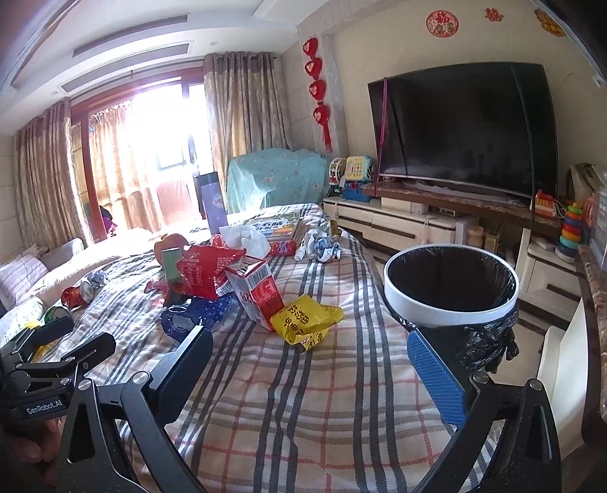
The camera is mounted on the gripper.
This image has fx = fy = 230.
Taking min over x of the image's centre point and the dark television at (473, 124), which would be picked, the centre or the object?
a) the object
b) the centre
b
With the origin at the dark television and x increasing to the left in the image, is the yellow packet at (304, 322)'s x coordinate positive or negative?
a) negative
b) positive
b
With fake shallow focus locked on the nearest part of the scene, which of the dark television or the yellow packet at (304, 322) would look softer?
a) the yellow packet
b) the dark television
b
